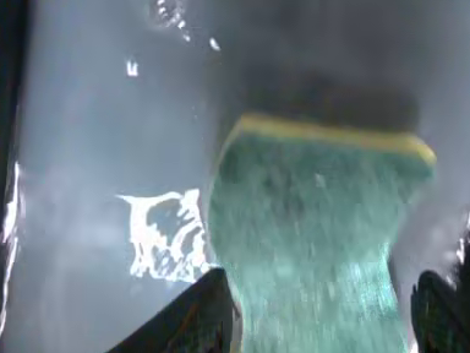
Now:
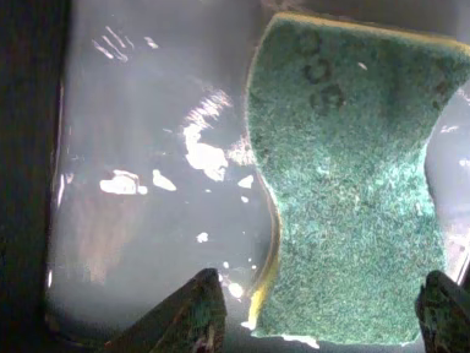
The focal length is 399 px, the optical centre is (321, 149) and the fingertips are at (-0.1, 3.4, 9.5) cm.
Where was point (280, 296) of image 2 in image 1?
out of view
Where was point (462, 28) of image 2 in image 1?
[421, 124]
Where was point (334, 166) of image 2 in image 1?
[295, 270]
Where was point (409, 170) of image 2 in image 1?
[371, 268]
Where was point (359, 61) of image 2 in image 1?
[319, 172]
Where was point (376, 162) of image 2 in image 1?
[337, 263]
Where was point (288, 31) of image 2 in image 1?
[250, 145]
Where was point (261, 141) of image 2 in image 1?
[221, 243]
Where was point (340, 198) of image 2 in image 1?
[302, 299]
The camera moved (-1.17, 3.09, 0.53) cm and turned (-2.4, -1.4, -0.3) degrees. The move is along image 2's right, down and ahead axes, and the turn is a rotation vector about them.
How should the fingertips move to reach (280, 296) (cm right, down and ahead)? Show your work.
Same point in image 1: out of view, so can't triangulate
Estimated depth ≈ 15.4 cm
Right of the camera = (x - centre x) · depth / focal length = (280 - 321) · 15.4 / 399 = -1.6 cm
Down from the camera = (y - centre y) · depth / focal length = (296 - 149) · 15.4 / 399 = 5.7 cm
From the fingertips = (right, down, depth) - fingertips = (-1.6, 5.7, 15.4) - (-0.1, 3.4, 9.5) = (-1.5, 2.3, 5.9) cm
Is that point where the fingertips would close? no
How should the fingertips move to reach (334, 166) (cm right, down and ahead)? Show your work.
Same point in image 1: (295, 270)
Lens distortion: small
Corrected for the turn = (295, 270) rotated by (2.4, 1.4, 0.3) degrees = (304, 252)
Disparity in y = 252 - 166 = 86 px
Pixels from centre = 252 - 149 = 103 px
Depth = (focal length · move down - pixels from centre · move ahead) / disparity = (399 · 3.09 - 103 · 0.53) / 86 = (1232.91 - 54.59) / 86 = 1178.32 / 86 = 13.7 cm
Right of the camera = (x - centre x) · depth / focal length = (334 - 321) · 13.7 / 399 = 0.4 cm
Down from the camera = (y - centre y) · depth / focal length = (166 - 149) · 13.7 / 399 = 0.6 cm
From the fingertips = (right, down, depth) - fingertips = (0.4, 0.6, 13.7) - (-0.1, 3.4, 9.5) = (0.5, -2.8, 4.2) cm
Is that point where the fingertips would close? no
